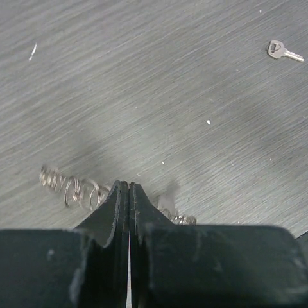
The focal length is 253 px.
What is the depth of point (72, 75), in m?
0.315
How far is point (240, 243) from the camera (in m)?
0.033
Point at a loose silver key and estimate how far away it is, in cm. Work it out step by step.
Pixel: (282, 52)
Endpoints: (267, 47), (303, 58)
Size in pixels = sqrt((303 - 267)^2 + (58 - 47)^2) = 38 px
Actual size: about 5.2 cm
Depth = focal length * actual size / size in pixels = 253 * 5.2 / 38 = 34.6 cm
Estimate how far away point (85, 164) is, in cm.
31.1
